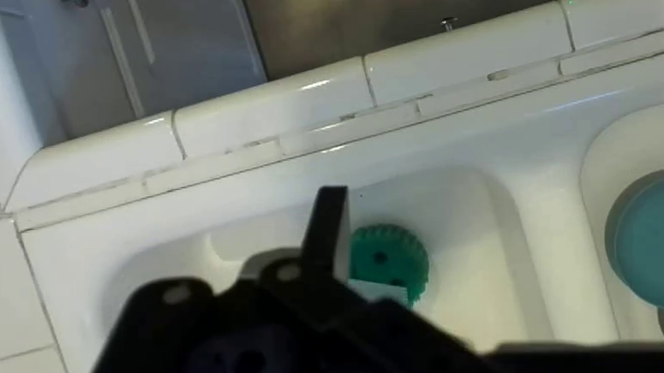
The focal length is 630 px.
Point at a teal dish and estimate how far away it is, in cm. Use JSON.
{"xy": [658, 246], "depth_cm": 67.1}
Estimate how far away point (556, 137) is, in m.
0.493
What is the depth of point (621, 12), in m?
0.471
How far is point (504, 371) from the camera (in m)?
0.083
